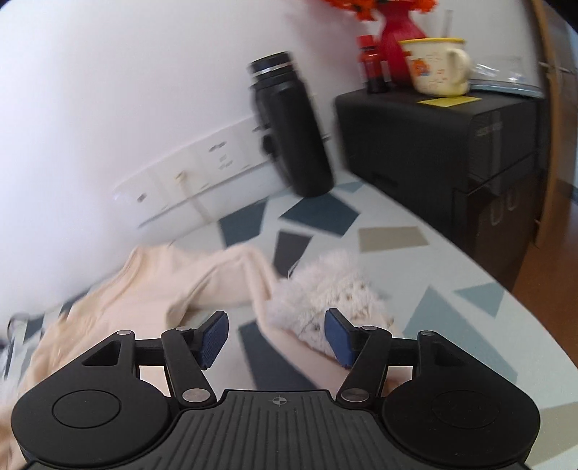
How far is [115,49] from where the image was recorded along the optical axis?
30.9 centimetres

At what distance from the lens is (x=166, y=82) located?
1.221 feet

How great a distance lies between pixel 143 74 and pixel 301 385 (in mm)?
512

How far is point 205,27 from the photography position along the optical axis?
1.101ft

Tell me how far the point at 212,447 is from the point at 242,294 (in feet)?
0.771

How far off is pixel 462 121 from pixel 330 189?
0.268m

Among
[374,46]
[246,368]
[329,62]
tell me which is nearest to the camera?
[246,368]

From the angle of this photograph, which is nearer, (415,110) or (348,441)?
(348,441)

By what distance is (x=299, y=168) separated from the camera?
0.426 m

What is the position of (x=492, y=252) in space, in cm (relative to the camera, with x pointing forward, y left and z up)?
(32.8, -34.5, 0.2)

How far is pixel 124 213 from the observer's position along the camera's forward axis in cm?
46.5

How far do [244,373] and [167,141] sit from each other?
1.311 ft

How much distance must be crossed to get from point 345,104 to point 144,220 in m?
0.425

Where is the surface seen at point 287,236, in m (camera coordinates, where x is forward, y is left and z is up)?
(0.385, -0.016, 0.023)

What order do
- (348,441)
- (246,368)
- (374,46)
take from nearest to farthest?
(348,441) < (246,368) < (374,46)

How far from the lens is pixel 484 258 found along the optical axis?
321 millimetres

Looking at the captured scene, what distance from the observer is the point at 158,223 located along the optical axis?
49.5cm

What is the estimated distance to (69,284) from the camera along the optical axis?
0.500 meters

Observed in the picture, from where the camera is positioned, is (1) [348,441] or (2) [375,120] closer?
(1) [348,441]

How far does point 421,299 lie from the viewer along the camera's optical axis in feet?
0.750

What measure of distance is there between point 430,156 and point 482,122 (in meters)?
0.083

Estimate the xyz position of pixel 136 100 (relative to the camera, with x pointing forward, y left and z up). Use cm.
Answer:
(37.3, 24.6, 26.8)
